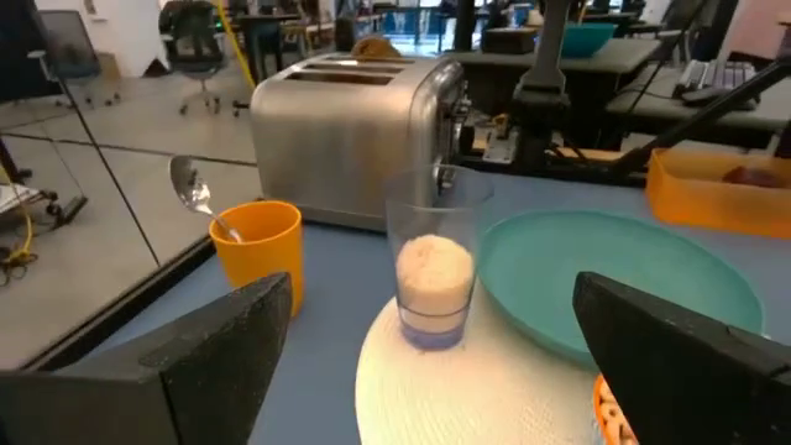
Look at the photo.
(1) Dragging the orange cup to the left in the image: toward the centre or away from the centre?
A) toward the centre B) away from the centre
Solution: B
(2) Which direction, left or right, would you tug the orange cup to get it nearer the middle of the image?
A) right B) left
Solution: A
